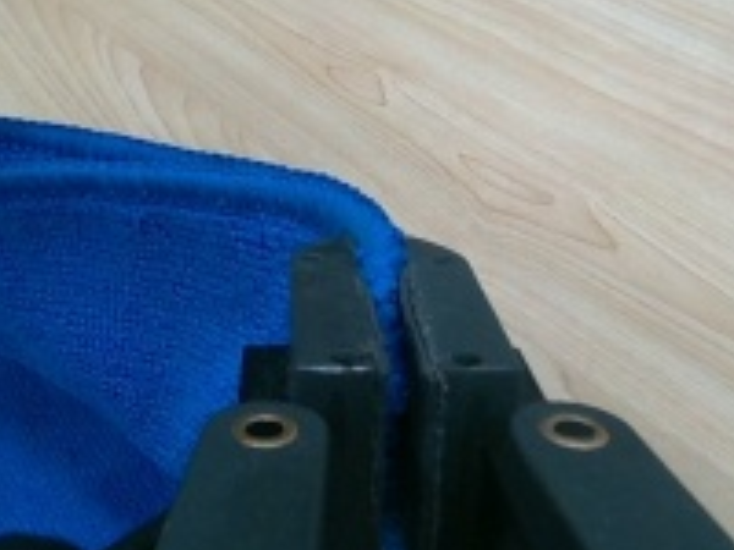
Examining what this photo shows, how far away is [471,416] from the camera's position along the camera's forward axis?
7.7 cm

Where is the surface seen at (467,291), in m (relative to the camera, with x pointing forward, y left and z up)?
(0.093, -0.011, -0.002)

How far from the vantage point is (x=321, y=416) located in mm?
75

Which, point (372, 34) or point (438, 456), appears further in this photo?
point (372, 34)

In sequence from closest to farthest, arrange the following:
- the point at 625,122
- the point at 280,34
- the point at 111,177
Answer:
the point at 111,177, the point at 625,122, the point at 280,34

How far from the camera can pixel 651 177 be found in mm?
274

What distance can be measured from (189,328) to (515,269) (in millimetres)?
150

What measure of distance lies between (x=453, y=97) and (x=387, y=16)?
6.0 centimetres

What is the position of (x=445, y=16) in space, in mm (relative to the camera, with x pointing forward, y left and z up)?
(336, -33, 109)

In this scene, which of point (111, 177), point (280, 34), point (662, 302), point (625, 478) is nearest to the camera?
point (625, 478)

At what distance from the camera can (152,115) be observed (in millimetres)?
291

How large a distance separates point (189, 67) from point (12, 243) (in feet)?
0.655

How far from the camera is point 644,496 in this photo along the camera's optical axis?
0.062m

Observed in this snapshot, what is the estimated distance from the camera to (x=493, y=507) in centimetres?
7.7

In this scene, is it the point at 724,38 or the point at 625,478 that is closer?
the point at 625,478

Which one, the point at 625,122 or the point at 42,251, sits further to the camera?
the point at 625,122

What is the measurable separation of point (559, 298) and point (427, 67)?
11.8cm

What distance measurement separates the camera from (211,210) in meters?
0.107

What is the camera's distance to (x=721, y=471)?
0.206m

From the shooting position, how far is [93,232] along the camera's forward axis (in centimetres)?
11.8

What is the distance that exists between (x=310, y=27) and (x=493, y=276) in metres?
0.148

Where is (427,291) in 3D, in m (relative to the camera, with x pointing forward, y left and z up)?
(0.093, -0.007, -0.002)

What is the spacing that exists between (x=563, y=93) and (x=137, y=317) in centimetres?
22.6
